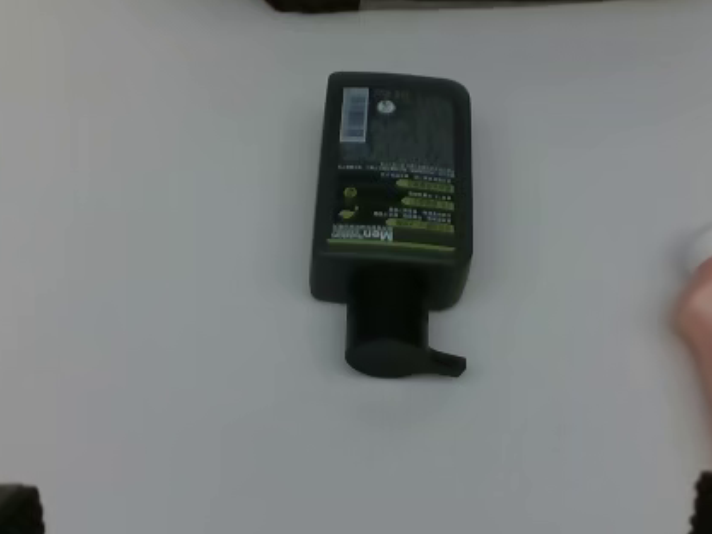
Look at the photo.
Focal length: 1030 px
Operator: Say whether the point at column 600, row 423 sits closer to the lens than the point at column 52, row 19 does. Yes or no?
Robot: yes
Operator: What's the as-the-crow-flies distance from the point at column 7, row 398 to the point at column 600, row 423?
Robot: 22.8 cm
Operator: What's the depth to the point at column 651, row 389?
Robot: 41.8 cm
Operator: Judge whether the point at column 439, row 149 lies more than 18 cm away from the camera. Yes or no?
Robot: yes
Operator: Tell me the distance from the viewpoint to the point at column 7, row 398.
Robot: 39.4 cm
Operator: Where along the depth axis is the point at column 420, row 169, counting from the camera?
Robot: 42.5 cm
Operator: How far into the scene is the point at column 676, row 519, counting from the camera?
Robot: 38.9 cm
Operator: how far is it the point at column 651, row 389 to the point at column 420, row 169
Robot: 12.8 cm
